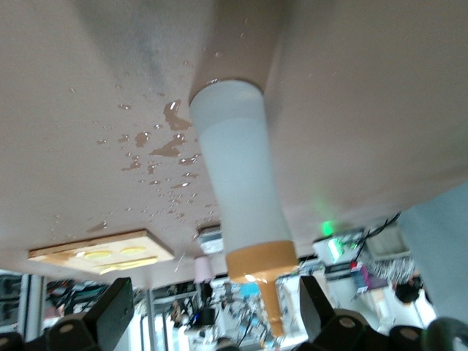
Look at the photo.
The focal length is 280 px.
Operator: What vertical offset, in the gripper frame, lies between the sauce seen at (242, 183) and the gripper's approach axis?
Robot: up by 5.0 cm
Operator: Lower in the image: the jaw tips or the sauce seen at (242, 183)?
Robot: the jaw tips
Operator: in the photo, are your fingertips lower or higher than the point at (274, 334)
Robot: higher
